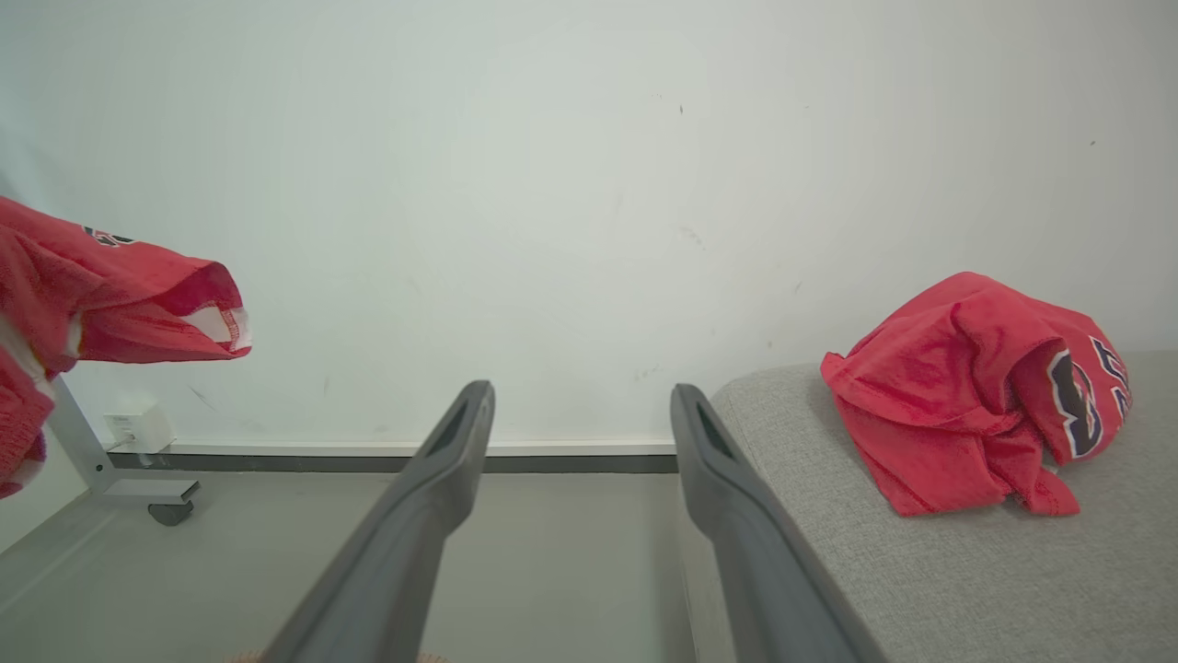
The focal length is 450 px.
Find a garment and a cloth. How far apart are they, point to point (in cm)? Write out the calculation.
Garment: at (983, 380), depth ≈ 25.1 cm
Cloth: at (132, 316), depth ≈ 20.4 cm
Gap across the image ≈ 44.4 cm
Depth gap = 25.1 − 20.4 = 4.7 cm
Distance = √(gap across the image² + depth gap²) = √(44.4² + 4.7²) = 44.6 cm
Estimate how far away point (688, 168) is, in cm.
59.7
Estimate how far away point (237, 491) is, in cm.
83.1
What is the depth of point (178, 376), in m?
0.794
